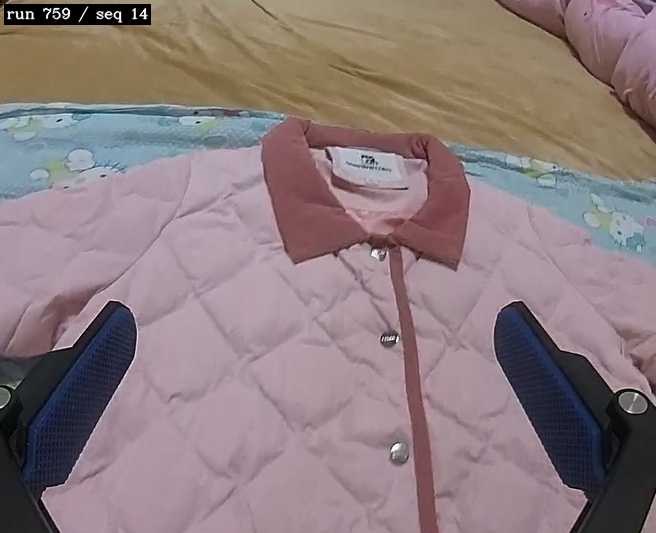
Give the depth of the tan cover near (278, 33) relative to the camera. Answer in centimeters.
Around 71.6 cm.
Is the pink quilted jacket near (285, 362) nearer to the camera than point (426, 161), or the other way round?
The pink quilted jacket near (285, 362), by the look of it.
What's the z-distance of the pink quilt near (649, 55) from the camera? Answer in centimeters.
Around 69.6 cm.
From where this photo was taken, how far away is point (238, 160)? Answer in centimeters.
Close to 44.0 cm.
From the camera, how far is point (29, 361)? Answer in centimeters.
It's about 29.2 cm away.
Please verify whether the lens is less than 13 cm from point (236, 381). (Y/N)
N.
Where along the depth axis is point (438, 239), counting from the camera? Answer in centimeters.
The depth is 42.5 cm.
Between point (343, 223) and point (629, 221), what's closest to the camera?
Point (343, 223), I think.
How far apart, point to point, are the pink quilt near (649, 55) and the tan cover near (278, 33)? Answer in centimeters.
~81.6 cm
